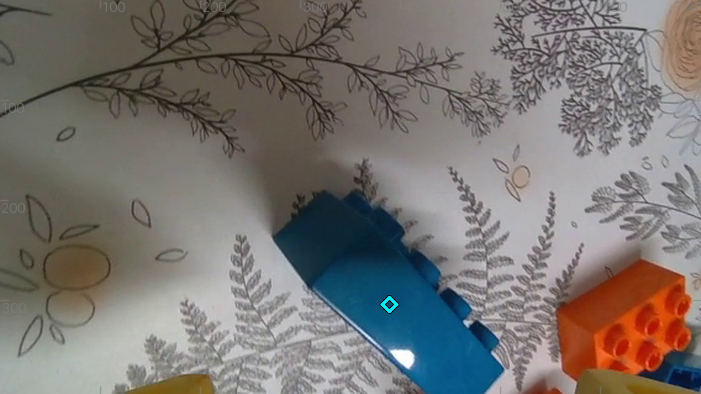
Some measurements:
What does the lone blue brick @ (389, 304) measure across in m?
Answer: 0.019 m
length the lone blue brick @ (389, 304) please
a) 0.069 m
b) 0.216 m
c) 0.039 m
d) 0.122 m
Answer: a
